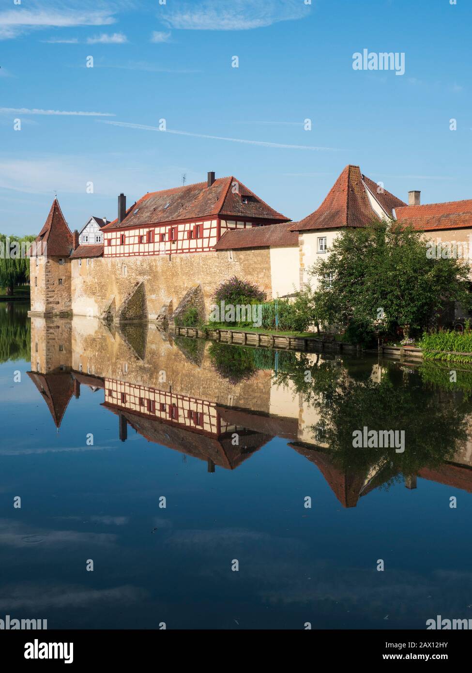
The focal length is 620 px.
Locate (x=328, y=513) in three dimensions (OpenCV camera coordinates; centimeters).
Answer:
(107, 203, 714)

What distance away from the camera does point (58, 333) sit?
98.8 ft

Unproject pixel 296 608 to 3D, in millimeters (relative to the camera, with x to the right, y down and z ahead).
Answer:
(507, 2262, 5168)

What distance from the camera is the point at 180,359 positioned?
20.1 m

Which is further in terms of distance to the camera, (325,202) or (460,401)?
(325,202)

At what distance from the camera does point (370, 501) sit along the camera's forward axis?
7.52 meters

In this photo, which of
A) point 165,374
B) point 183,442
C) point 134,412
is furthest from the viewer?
point 165,374

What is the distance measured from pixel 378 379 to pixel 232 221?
59.5 feet

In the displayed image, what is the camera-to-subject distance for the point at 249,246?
28797mm

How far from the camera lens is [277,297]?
27469 millimetres

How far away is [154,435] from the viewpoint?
1080 centimetres

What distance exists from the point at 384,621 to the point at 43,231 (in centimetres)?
4327

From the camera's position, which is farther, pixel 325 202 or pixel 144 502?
pixel 325 202

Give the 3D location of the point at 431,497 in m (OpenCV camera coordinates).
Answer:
(2.42, 1.99, 7.70)

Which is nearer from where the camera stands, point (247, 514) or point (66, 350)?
point (247, 514)

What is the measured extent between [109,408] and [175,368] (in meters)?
5.20

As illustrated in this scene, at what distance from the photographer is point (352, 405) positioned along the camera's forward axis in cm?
1228

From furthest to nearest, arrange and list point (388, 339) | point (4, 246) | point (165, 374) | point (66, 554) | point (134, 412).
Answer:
point (4, 246), point (388, 339), point (165, 374), point (134, 412), point (66, 554)

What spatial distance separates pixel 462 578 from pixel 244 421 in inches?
242

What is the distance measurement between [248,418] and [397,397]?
11.3ft

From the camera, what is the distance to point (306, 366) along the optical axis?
1827cm

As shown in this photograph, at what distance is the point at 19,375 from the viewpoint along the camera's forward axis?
57.2 feet

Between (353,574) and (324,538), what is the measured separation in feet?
2.56
